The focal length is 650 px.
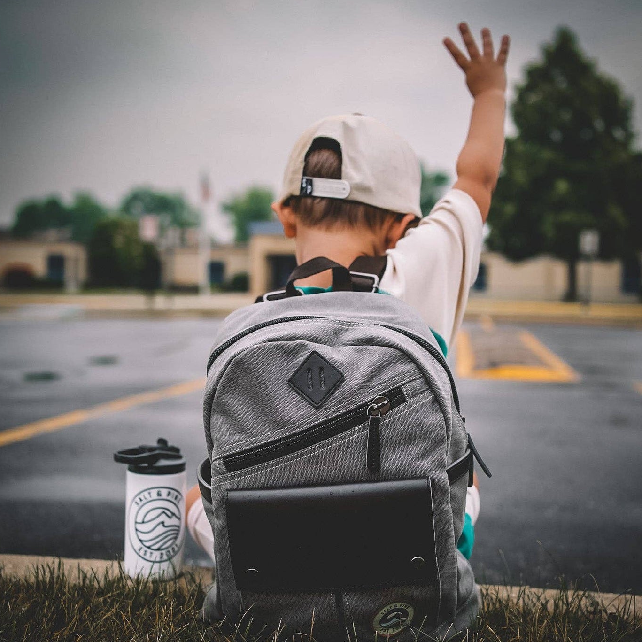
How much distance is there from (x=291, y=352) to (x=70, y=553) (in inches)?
73.2

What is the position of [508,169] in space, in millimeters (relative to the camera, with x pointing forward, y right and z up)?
(34117, 9841, 7968)

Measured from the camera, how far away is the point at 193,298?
3536 centimetres

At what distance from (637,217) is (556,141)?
18.4 feet

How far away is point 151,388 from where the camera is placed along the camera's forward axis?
697 centimetres

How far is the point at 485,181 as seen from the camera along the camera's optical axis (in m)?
1.88

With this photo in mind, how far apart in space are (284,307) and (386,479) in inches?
18.7

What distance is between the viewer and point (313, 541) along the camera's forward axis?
4.70ft

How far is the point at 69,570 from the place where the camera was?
2.28 meters

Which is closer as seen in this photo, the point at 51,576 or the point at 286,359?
the point at 286,359

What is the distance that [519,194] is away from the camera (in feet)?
110

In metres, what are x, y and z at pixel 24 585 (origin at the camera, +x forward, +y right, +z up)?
(2.09, -0.95, -0.85)

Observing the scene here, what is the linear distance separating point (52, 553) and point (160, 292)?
149 feet

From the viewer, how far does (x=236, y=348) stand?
59.3 inches

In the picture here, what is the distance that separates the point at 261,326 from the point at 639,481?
10.8ft

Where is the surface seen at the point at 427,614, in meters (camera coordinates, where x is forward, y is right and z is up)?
(1.54, 0.25, -0.70)

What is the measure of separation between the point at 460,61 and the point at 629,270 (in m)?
47.7

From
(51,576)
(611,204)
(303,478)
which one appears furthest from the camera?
(611,204)

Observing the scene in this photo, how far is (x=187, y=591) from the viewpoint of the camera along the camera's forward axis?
6.86ft

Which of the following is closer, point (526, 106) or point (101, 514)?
point (101, 514)

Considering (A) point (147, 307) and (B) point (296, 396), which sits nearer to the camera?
(B) point (296, 396)

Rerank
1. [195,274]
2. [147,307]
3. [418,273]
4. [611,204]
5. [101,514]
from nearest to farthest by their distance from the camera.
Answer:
[418,273], [101,514], [147,307], [611,204], [195,274]

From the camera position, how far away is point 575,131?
109ft
